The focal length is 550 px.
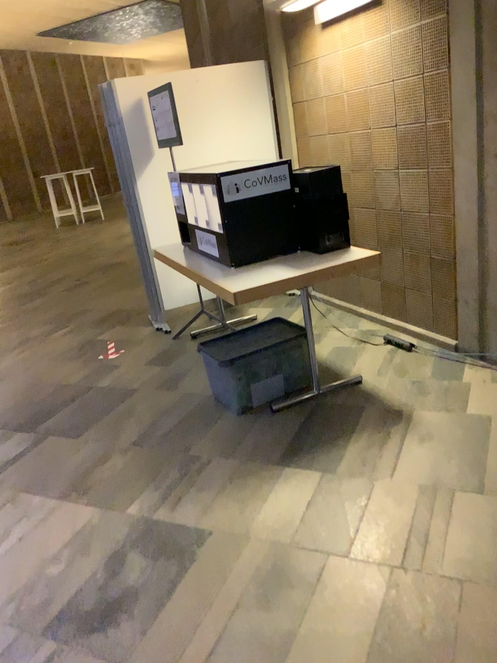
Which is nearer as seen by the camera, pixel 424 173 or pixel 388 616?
pixel 388 616

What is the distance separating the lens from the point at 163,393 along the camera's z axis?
11.1ft

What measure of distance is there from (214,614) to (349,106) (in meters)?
3.10

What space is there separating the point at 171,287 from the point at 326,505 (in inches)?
113

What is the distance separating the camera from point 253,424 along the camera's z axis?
2857 mm

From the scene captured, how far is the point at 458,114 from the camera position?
279 cm

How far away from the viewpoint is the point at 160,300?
463 cm

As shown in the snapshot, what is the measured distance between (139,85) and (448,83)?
7.71 ft

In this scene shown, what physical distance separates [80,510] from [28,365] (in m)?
2.15

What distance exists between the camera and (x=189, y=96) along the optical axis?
4.29 metres

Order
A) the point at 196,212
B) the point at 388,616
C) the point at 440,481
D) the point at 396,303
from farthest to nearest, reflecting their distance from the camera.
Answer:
the point at 396,303 → the point at 196,212 → the point at 440,481 → the point at 388,616

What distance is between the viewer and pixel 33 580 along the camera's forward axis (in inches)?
80.0

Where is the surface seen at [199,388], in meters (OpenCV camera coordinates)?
(-0.30, 0.40, 3.38)

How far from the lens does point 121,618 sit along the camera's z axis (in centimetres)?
180

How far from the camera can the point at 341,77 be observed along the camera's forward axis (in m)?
3.60

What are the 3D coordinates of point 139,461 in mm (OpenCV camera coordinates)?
(-527, 670, 2684)

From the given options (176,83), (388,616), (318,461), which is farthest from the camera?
(176,83)

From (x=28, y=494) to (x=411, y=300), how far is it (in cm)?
255

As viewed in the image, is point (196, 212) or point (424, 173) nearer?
point (424, 173)

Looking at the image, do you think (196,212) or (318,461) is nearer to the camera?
(318,461)

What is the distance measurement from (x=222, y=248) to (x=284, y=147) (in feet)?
5.93

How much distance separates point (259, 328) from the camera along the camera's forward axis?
3.25 meters

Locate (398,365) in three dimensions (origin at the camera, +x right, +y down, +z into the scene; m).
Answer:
(0.89, 0.24, 3.22)
